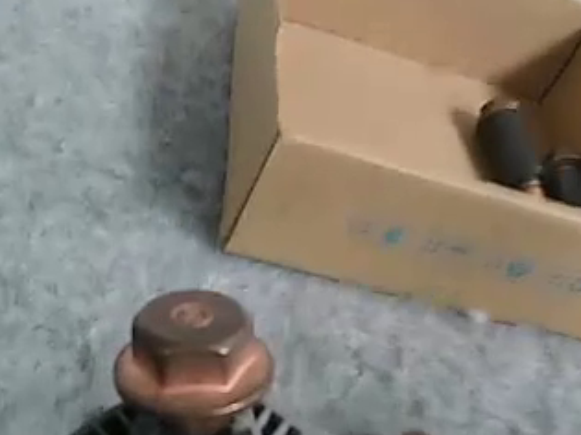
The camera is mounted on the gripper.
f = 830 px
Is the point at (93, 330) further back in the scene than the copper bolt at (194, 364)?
yep
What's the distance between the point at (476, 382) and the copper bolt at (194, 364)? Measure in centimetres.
Close to 17.2 centimetres.
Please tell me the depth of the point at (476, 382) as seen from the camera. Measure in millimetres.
I'd say 263 millimetres.
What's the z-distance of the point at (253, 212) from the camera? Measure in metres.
Maybe 0.250 metres.
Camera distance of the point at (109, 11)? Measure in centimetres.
Somewhere near 33.8 centimetres.
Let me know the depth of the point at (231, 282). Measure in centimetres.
25.7 centimetres, roughly.
